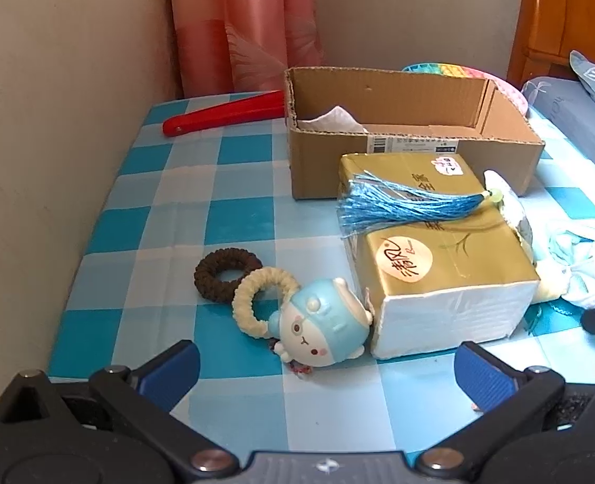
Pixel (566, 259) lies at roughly 26.4 cm from the camera.
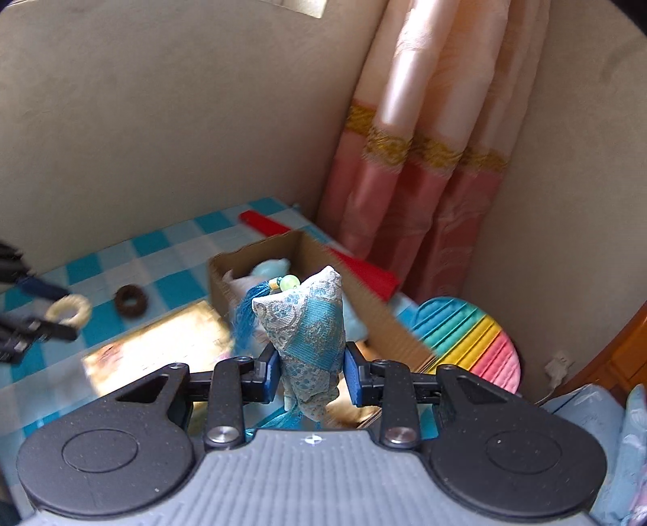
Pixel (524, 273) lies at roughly 84.9 cm from the camera.
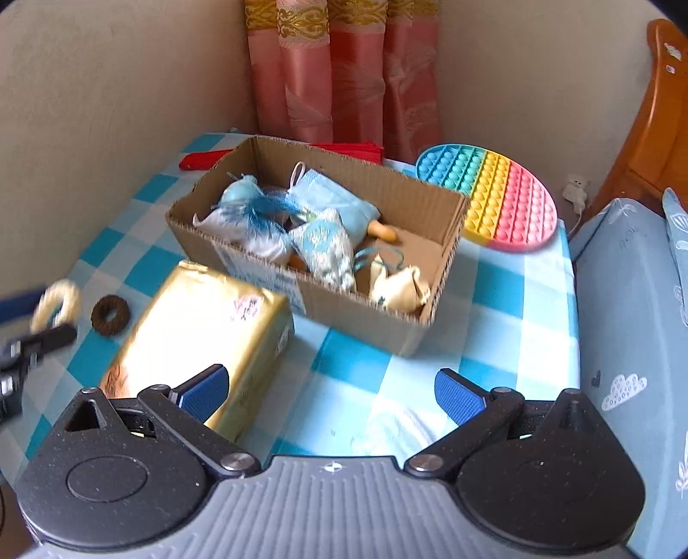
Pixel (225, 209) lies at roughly 25.2 cm from the camera.
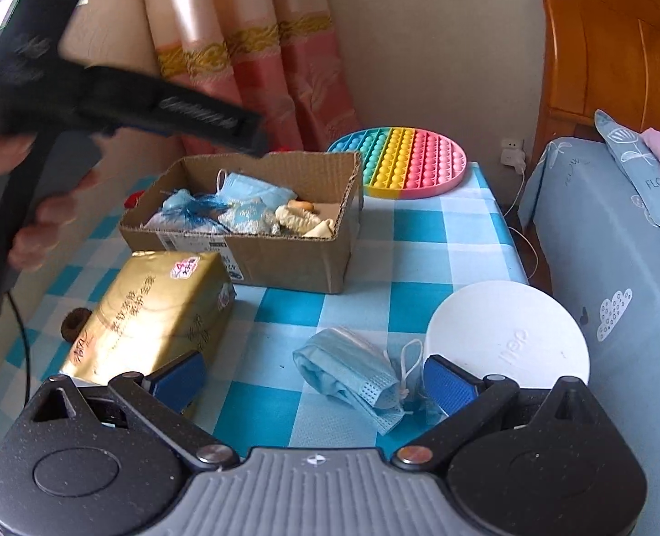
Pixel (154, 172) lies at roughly 57.8 cm from the camera.
